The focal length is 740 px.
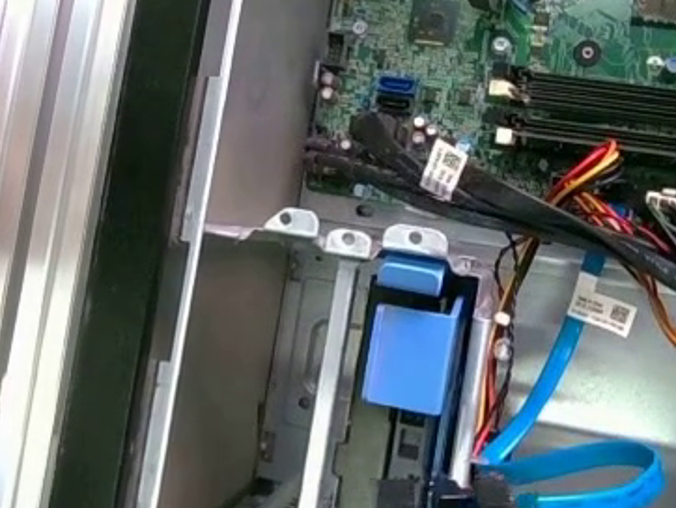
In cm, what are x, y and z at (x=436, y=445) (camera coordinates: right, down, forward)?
(2.7, 5.2, 20.3)

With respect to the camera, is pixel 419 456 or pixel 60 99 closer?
pixel 419 456

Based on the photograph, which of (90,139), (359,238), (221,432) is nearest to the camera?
(359,238)

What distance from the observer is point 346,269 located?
203 mm

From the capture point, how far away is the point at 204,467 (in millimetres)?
287

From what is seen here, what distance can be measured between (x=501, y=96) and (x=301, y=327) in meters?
0.144

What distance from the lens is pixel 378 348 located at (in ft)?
0.650

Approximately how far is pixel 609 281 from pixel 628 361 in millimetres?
37

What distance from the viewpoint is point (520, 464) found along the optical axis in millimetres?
233

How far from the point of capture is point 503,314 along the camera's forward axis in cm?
27.4

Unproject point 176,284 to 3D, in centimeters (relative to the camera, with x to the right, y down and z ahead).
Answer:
(-4.2, 0.8, 20.1)

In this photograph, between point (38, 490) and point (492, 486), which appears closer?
point (492, 486)

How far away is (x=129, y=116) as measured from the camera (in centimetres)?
19.7

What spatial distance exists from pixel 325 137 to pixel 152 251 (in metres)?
0.160

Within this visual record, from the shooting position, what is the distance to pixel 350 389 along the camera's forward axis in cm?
20.8

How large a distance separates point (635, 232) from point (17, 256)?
313 mm

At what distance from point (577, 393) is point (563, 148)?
0.371 feet

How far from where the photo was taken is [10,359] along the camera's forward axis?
408 millimetres

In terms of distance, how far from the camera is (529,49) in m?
0.324

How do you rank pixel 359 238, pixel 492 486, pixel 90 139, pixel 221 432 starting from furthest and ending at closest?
1. pixel 90 139
2. pixel 221 432
3. pixel 359 238
4. pixel 492 486

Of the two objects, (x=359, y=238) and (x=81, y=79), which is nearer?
(x=359, y=238)

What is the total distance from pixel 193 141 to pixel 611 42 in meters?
0.208

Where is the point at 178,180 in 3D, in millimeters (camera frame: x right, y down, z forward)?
(-41, -19, 197)
